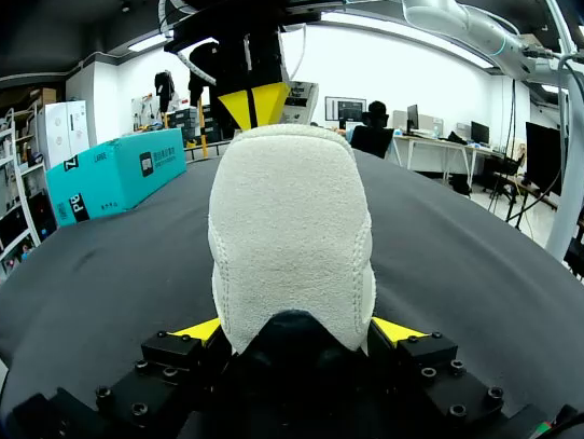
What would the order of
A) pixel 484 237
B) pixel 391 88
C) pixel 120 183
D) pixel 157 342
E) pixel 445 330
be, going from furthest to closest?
pixel 391 88 → pixel 120 183 → pixel 484 237 → pixel 445 330 → pixel 157 342

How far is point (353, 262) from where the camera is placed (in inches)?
2.97

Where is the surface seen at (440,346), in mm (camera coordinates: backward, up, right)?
(-56, -43, 51)

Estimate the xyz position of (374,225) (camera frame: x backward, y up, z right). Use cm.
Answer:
(-26.4, -0.7, 10.0)

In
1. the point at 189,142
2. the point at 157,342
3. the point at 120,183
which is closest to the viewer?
the point at 157,342

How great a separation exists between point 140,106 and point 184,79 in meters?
0.832

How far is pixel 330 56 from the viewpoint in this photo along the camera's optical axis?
8.702ft

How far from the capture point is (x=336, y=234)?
2.96 inches

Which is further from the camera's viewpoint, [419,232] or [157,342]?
[419,232]

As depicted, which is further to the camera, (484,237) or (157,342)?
(484,237)

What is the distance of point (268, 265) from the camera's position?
0.075 metres

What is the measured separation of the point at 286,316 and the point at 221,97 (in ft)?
0.432

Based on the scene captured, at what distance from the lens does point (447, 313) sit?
12.8cm

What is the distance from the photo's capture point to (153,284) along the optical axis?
18.1 centimetres

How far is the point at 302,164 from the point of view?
75mm

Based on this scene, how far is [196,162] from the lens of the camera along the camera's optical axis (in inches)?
35.08

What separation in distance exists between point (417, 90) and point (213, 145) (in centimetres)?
321.9

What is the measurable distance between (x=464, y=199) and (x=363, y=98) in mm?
3195

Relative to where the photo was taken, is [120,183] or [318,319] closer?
[318,319]

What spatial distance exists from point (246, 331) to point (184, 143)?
10.065 feet

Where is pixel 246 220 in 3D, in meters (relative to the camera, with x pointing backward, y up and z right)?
(-0.076, 0.000, -0.016)

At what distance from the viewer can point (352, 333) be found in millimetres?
77

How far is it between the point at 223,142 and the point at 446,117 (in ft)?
12.007
